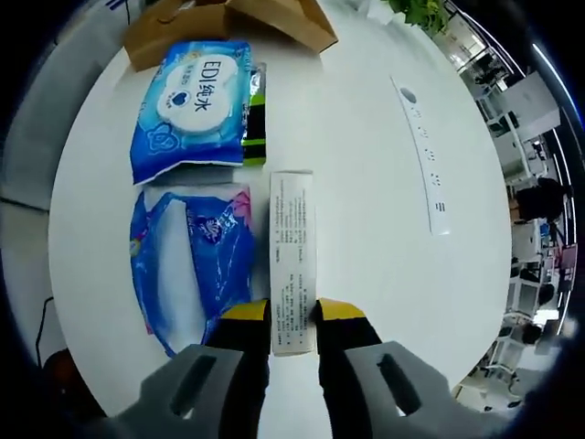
Query: At what distance from the camera does the slim white printed carton at (292,247) appear, in centimetres? A rough figure will do. Just the number.
Result: 11
Query: How far does the crumpled blue soft pack at (196,265) lie from the point of view of this shot, in centimetres? A rough figure will do. Just the number.
Result: 10
Query: i need the depth for the long white strip at (425,155)
Use centimetres. A rough figure will do. Just the number.
Result: 24
Query: Measure how far the spot at pixel (423,274) and the spot at pixel (292,62) are from each other. Use centimetres. A rough figure will do. Just the number.
Result: 34
Query: Checking: how far is the spot at pixel (423,274) from my camera right now, in centimetres? A rough figure will do. Just the number.
Result: 20
Query: I need to know if the spot at pixel (166,198) is closer than 20 centimetres to the camera.
Result: Yep.
Query: Compared to the spot at pixel (366,220), how much farther from the lens is the spot at pixel (437,130), in centimetres? A rough figure will do. Just the number.
Result: 7
Query: Need depth of the spot at pixel (269,168) from the camera. Use centimetres. A rough figure will do. Just the number.
Result: 18
